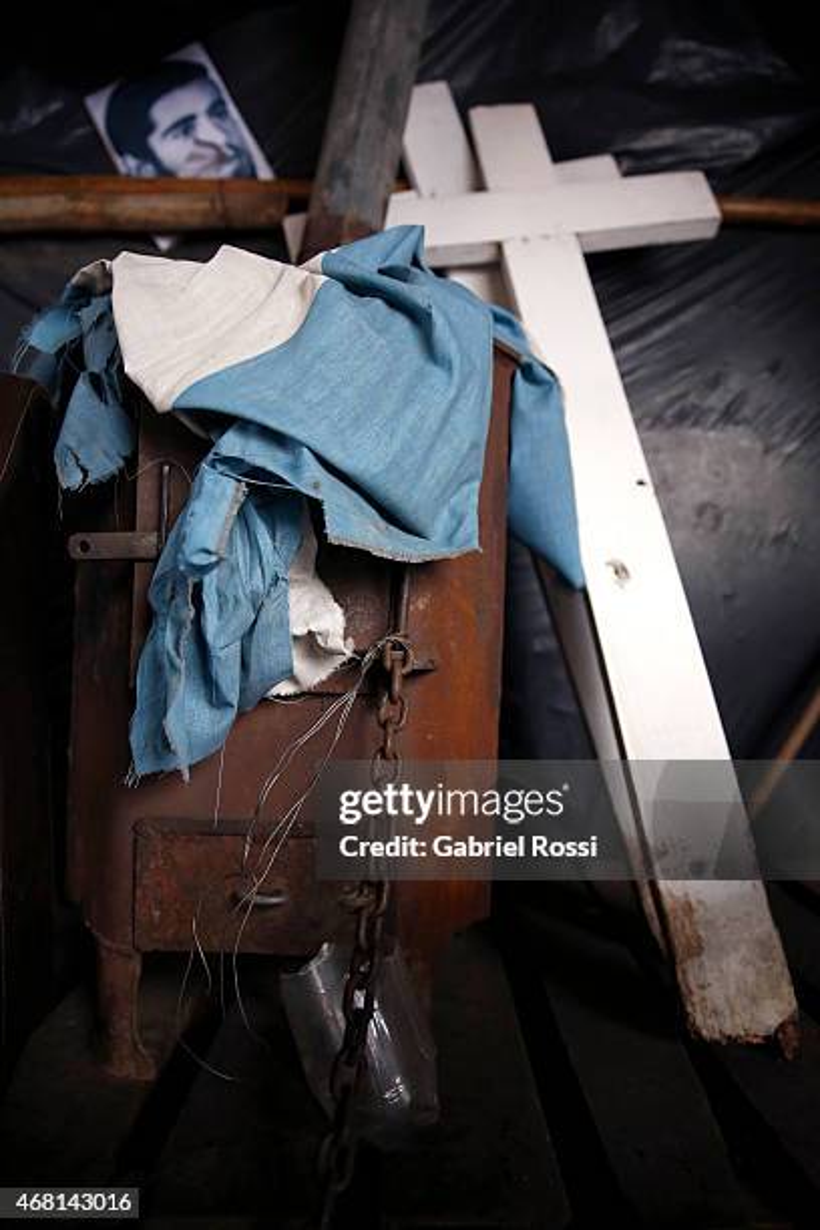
Query: In this image, which is closer: the poster with man's portrait or the blue denim-like cloth at pixel <322, 445>?
Result: the blue denim-like cloth
Query: In this image, which is closer: the rusted metal stove or pixel <704, 272>?
Result: the rusted metal stove
Query: In this image, which is closer: pixel <441, 350> or pixel <493, 53>?
Result: pixel <441, 350>
Query: I want to know how far pixel <276, 87> is from the camera. (Unit: m)
Result: 2.00 m
Query: I'd like to know the distance between the blue denim-like cloth at pixel <322, 445> and the poster with man's portrait at pixel <177, 123>. (Unit: m)
Result: 1.19 m
Query: What is the distance between the rusted metal stove at pixel <214, 810> and pixel <276, 87>, measured point to point in m?
Result: 1.44 m
Query: Give me the direct distance from pixel <704, 272> to pixel <493, 53>. (Unit: m)
Result: 0.57 m
